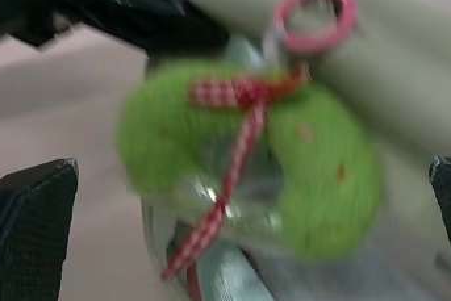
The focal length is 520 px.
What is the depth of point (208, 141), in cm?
13.7
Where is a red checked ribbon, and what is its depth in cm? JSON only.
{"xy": [255, 95], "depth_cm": 12.5}
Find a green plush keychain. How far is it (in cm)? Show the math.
Location: (191, 108)
Edge pixels: (128, 174), (372, 147)
Size in the image = sqrt((372 - 128)**2 + (174 - 147)**2) = 245 px
Real size ~ 6.7 cm
Depth = focal length * real size / size in the image = 520 * 6.7 / 245 = 14.2 cm
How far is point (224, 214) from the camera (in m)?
0.138
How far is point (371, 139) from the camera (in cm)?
13.6
